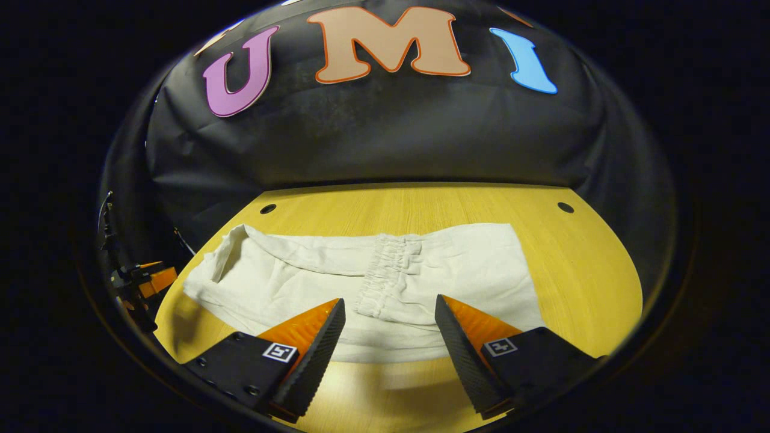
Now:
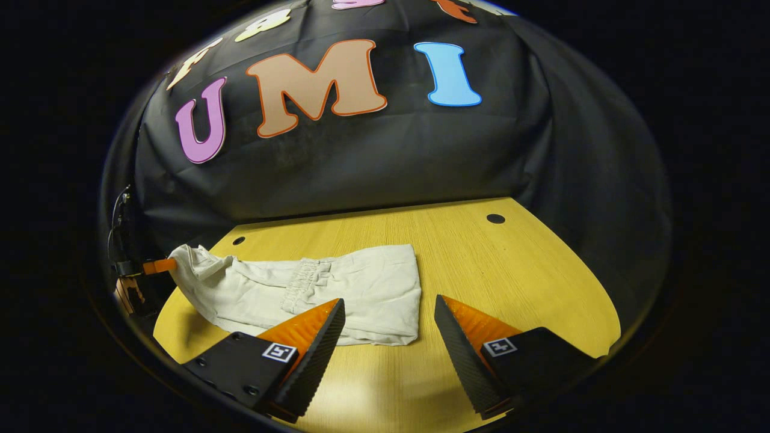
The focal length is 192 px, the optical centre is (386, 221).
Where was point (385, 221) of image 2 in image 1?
[458, 197]
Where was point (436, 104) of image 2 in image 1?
[518, 84]
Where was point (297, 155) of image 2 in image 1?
[361, 109]
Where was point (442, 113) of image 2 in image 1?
[523, 93]
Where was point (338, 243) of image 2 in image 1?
[409, 217]
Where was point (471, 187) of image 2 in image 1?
[541, 172]
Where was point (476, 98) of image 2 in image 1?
[553, 88]
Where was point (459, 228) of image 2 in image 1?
[538, 213]
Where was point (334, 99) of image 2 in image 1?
[414, 55]
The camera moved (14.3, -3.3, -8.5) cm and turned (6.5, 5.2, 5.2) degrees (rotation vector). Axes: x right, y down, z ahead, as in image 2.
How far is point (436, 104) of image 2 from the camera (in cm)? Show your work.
Same point in image 1: (518, 84)
Lens distortion: too large to triangulate
Estimated depth: about 44.4 cm
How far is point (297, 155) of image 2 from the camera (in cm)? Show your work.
Same point in image 1: (361, 109)
Lens distortion: too large to triangulate
Estimated depth: about 50.5 cm
